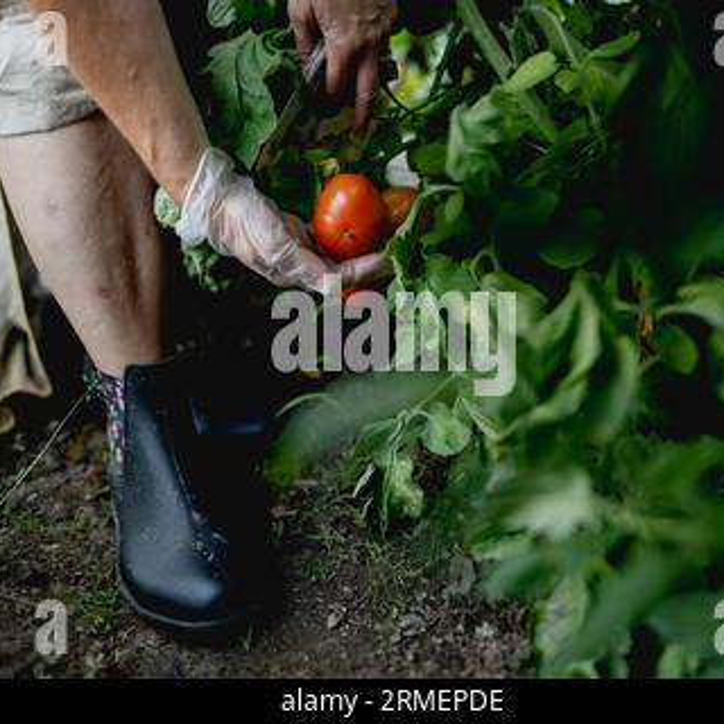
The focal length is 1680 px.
Can the hand, opened 0.11 m, get around the ripe red tomato at pixel x=349, y=218?
Answer: Yes
How far into the scene is the white latex glove at pixel x=261, y=231, counting from the camera? Give it in m.
Answer: 1.46 m
